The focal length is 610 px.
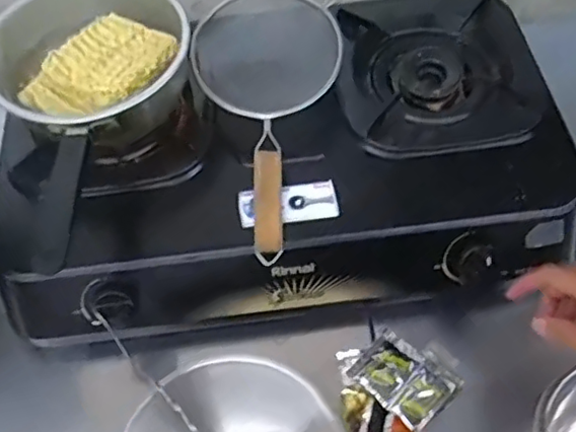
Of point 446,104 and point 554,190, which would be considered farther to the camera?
point 446,104

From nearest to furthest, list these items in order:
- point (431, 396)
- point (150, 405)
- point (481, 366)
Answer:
point (150, 405) → point (431, 396) → point (481, 366)

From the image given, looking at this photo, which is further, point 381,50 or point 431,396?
point 381,50

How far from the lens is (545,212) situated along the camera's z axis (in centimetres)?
57.5

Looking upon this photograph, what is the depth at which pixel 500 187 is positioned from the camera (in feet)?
1.967

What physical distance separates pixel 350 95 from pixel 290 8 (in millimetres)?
114

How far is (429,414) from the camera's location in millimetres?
581

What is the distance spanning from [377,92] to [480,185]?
0.535 ft

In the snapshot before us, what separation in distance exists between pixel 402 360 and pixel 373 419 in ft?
0.214

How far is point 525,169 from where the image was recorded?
59.6 centimetres

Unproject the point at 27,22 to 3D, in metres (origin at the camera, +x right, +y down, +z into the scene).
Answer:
(-0.260, -0.194, 0.612)

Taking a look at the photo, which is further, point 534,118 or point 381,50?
point 381,50

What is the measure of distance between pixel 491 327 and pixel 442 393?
0.105 meters

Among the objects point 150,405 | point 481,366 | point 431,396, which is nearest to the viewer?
point 150,405

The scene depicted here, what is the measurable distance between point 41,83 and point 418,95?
0.398m

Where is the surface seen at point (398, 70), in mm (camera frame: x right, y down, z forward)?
(124, -164, 693)

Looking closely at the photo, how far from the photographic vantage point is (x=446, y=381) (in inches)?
23.54

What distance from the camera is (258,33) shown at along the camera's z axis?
2.274 ft

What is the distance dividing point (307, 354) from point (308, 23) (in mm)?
363

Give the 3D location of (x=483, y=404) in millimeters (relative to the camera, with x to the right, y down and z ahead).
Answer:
(208, 200, 657)

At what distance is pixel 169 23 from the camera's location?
62.9cm

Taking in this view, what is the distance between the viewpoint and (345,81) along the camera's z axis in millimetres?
676

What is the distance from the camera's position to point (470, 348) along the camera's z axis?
66.0cm
